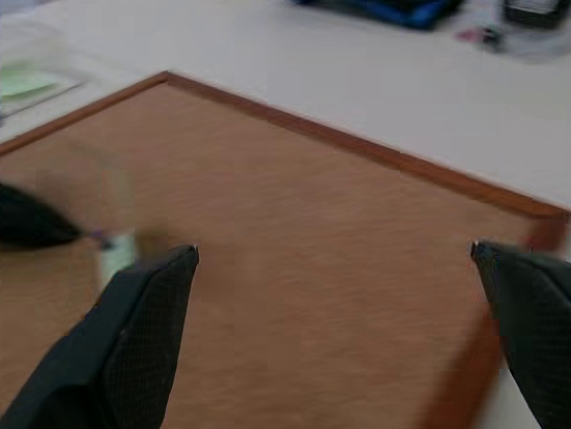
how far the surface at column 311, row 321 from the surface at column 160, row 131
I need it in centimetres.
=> Roughly 22.4 centimetres.
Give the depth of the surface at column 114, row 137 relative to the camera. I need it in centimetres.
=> I'd say 34.0 centimetres.
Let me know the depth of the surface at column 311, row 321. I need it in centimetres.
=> It's roughly 19.1 centimetres from the lens.
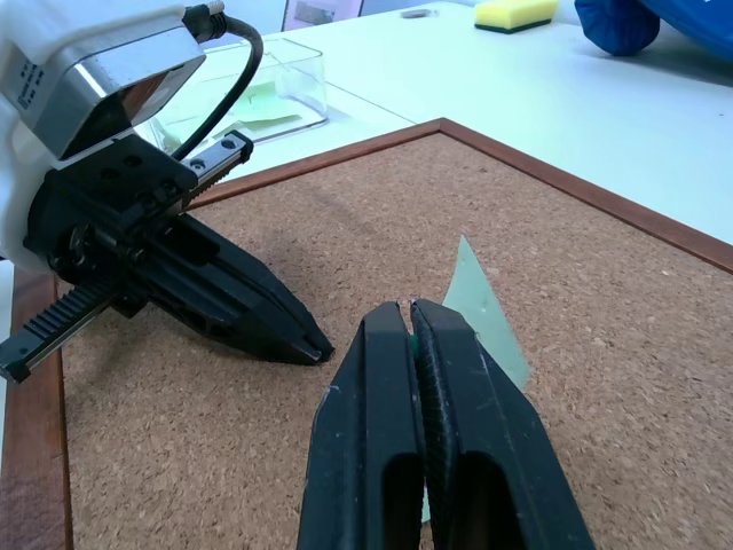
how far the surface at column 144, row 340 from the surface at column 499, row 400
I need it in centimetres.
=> Roughly 16.0 centimetres.
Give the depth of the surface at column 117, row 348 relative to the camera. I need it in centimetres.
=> I'd say 18.0 centimetres.
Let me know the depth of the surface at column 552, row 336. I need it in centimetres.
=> It's roughly 17.3 centimetres from the lens.
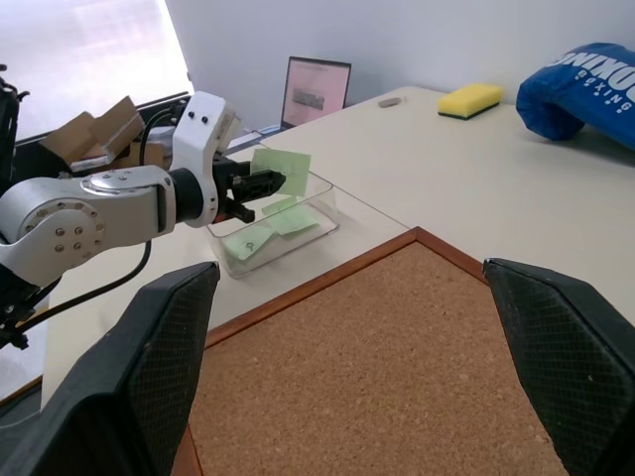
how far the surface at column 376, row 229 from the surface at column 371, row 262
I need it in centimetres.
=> Roughly 7.7 centimetres.
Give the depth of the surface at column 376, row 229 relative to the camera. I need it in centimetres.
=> I'd say 45.3 centimetres.
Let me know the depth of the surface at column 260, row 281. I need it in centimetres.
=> It's roughly 41.1 centimetres from the lens.
